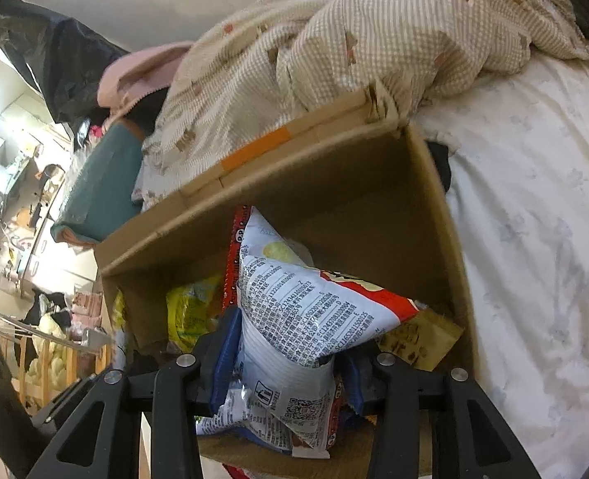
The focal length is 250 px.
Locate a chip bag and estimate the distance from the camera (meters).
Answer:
(294, 324), 0.083 meters

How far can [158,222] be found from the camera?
290 mm

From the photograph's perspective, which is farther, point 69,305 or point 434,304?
point 69,305

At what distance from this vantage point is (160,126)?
0.630 m

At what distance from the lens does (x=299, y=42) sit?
27.1 centimetres

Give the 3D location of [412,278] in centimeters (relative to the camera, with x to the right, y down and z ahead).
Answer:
(9.1, 2.9, 17.9)

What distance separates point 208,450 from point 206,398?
0.172m

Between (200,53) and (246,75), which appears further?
(200,53)

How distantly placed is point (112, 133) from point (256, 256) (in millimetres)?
781

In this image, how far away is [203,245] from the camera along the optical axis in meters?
0.211

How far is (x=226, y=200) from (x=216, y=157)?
0.369 metres

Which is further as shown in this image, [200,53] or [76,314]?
[76,314]

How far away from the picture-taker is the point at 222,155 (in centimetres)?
43.4

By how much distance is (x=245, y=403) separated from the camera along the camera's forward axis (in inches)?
6.13

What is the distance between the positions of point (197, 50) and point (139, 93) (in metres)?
0.364

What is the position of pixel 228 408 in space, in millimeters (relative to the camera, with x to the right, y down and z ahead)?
(-48, 126, 155)

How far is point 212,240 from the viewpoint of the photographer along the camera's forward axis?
0.664 feet

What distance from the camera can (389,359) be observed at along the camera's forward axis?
74mm
